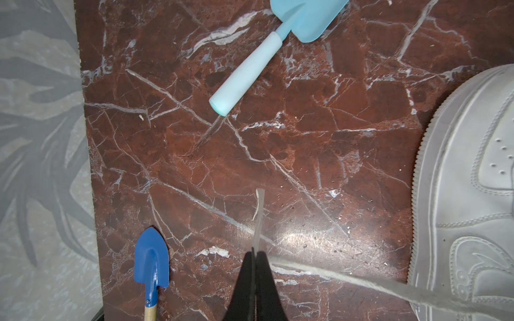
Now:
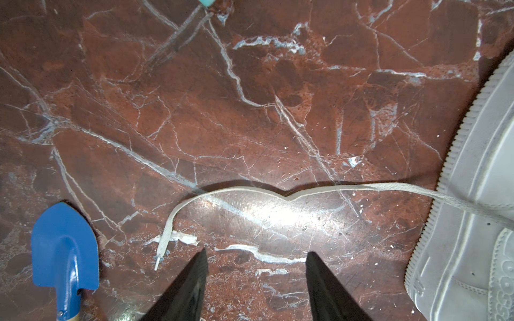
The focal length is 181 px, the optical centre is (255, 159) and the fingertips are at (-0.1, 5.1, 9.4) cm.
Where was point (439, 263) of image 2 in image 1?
[423, 278]
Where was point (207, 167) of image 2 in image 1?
[232, 202]
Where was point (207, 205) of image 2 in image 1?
[233, 228]
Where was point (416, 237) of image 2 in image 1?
[408, 256]
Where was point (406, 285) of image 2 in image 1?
[410, 303]
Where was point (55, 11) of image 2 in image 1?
[154, 126]
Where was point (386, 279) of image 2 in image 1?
[389, 296]
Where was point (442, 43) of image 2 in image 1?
[382, 107]
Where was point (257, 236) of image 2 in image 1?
[270, 251]
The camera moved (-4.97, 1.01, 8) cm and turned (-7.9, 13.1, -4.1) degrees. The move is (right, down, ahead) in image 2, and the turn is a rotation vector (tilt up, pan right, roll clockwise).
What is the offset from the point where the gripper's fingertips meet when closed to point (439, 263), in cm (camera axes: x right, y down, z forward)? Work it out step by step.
Same point in image 1: (423, 278)
Lens distortion: small
With the camera's turn undone = (423, 278) rotated by (7.9, -13.1, 4.1) degrees = (344, 239)
Shift in x = 344 - 439 = -95 px
Pixels from centre = 344 - 255 = 89 px
Depth = (focal length * move right - pixels from centre * move ahead) / shift = (181 * (-4.97) - 89 * 8) / (-95) = (-899.57 - 712) / (-95) = -1611.57 / (-95) = 17.0 cm
Right of the camera: about 17.3 cm
Down from the camera: about 9.2 cm
From the fingertips = (right, down, depth) - fingertips = (17.3, 9.2, 17.0) - (-0.1, 5.1, 9.4) = (17.4, 4.1, 7.6) cm
Between the fingers? no
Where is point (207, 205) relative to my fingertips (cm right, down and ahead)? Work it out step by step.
Same point in image 1: (233, 228)
Lens distortion: small
With the camera's turn undone = (233, 228) rotated by (7.9, -13.1, 4.1) degrees = (187, 200)
Shift in x = 187 - 207 = -20 px
Pixels from centre = 187 - 255 = -68 px
Depth = (focal length * move right - pixels from centre * move ahead) / shift = (181 * (-4.97) - (-68) * 8) / (-20) = (-899.57 - (-544)) / (-20) = -355.57 / (-20) = 17.8 cm
Right of the camera: about -4.8 cm
Down from the camera: about 4.2 cm
From the fingertips = (right, down, depth) - fingertips = (-4.8, 4.2, 17.8) - (-0.1, 5.1, 9.4) = (-4.7, -0.9, 8.4) cm
Between the fingers? no
